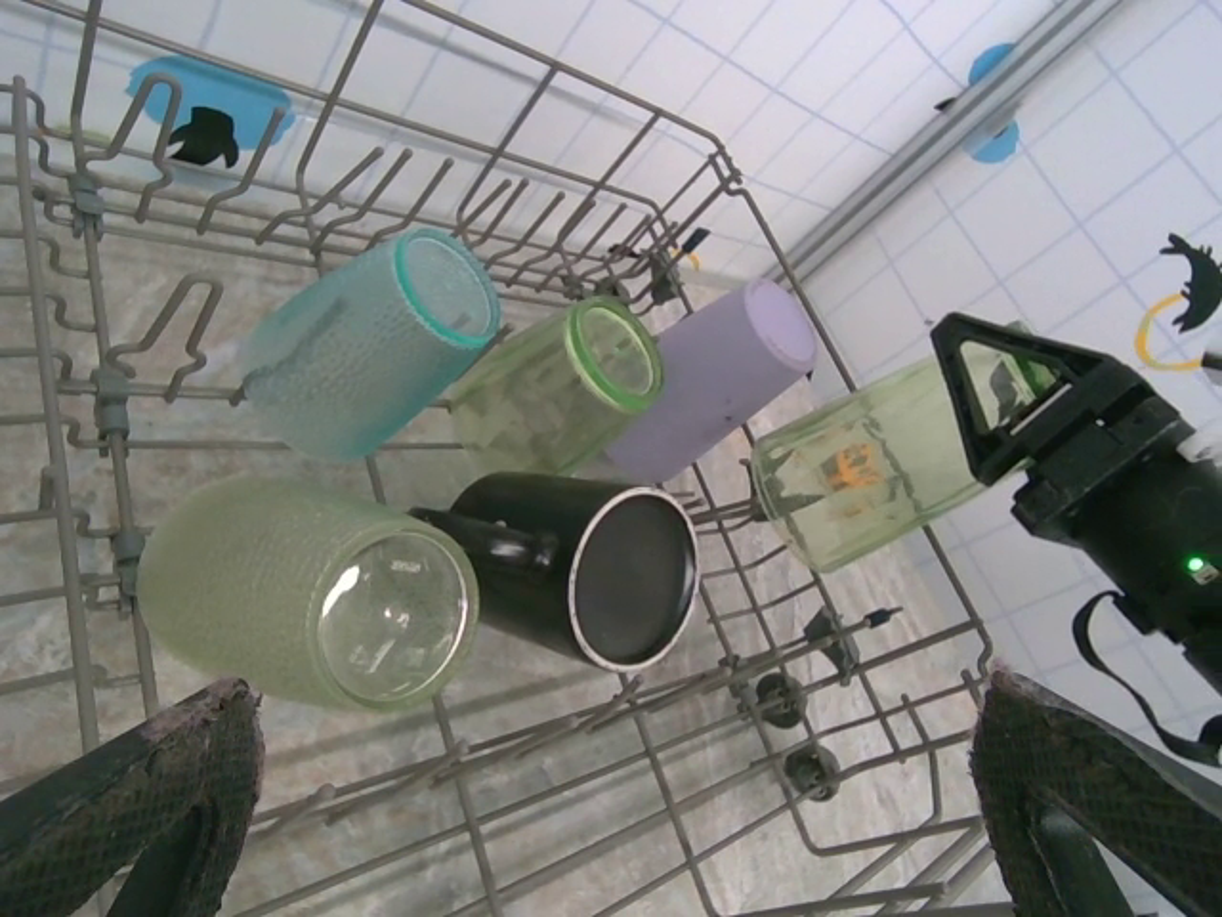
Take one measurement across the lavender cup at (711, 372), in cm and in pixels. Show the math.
Real size ≈ 14.4 cm
Endpoints: (605, 452), (799, 306)
Size in pixels = sqrt((799 - 605)^2 + (452 - 306)^2) = 243 px
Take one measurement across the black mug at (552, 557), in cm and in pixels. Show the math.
Real size ≈ 7.1 cm
Endpoints: (542, 646), (563, 477)
Size in pixels = sqrt((563 - 542)^2 + (646 - 477)^2) = 170 px
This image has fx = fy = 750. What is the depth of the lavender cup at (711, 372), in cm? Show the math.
Depth = focal length * real size / size in pixels = 750 * 14.4 / 243 = 44.4 cm
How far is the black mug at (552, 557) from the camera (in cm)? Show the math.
Depth = focal length * real size / size in pixels = 750 * 7.1 / 170 = 31.3 cm
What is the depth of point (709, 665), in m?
0.49
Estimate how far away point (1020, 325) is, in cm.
73.2
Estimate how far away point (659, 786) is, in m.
0.39
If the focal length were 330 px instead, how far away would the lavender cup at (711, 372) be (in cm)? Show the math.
Depth = focal length * real size / size in pixels = 330 * 14.4 / 243 = 19.6 cm
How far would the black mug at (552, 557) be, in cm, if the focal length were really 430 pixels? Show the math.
Depth = focal length * real size / size in pixels = 430 * 7.1 / 170 = 18.0 cm
